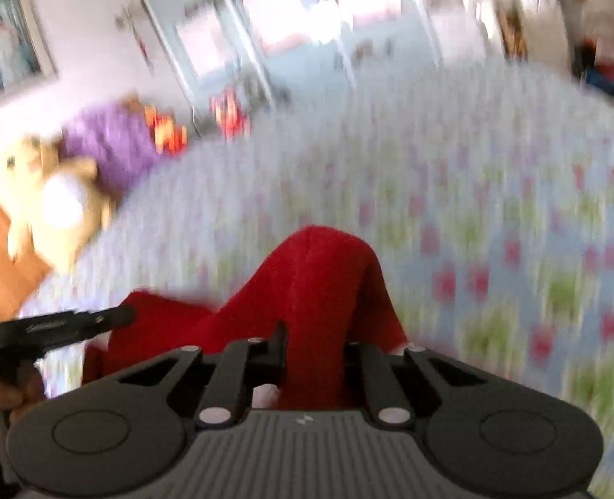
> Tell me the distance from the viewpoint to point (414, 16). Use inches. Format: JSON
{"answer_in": 63.9}
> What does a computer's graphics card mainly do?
It processes and renders the images that are shown on the screen.
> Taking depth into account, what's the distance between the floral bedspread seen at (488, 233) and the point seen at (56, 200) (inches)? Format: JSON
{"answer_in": 51.7}
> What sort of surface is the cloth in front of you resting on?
It is resting on what looks like a bed with a pale, flower-patterned cover.
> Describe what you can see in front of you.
A bunched-up red cloth is at my gripper, above a pale surface with a flower pattern. Blurry plush toys, including a yellow one, and a purple item sit at the left, with part of a picture frame on the wall above. Another dark, arm-like device reaches in from the left edge, with a hand beside it.
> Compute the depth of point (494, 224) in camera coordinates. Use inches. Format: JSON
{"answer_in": 13.4}
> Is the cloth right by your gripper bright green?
No, the cloth by the gripper is red.
